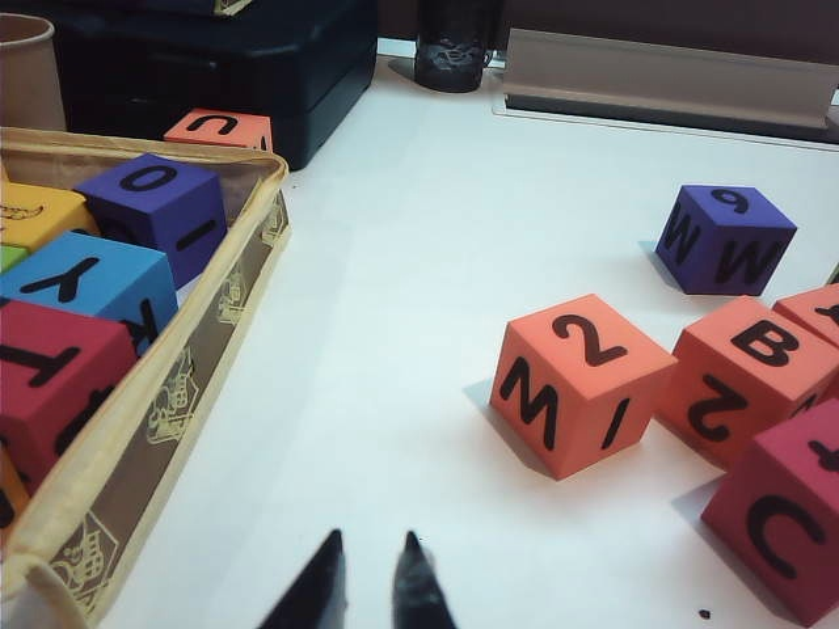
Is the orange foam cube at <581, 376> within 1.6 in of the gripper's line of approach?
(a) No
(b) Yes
(a) No
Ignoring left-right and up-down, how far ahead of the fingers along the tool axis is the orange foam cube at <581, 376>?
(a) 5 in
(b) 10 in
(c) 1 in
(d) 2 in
(a) 5 in
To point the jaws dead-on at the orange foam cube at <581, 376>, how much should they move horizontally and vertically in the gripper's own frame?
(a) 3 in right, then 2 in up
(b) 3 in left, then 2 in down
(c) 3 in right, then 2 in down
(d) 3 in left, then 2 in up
(c) 3 in right, then 2 in down
